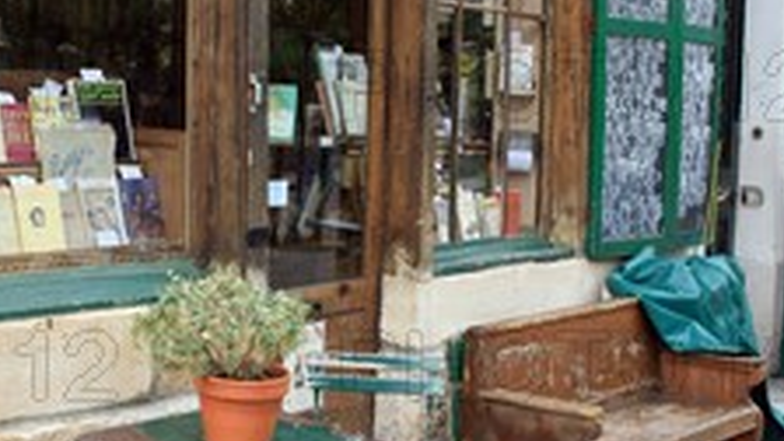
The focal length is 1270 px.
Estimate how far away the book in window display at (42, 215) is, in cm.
392.4
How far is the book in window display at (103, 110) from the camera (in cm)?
415.6
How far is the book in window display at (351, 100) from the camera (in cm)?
497.7
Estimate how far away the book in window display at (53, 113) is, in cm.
402.9
